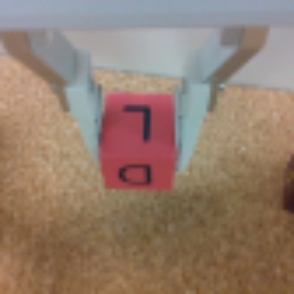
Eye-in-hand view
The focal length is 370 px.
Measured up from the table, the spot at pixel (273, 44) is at 0.04 m.
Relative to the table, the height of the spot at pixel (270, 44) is 0.04 m.
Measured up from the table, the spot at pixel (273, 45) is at 0.04 m.
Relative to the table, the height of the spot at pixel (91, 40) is 0.02 m.
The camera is 0.23 m above the table.
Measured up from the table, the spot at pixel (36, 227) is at 0.00 m.
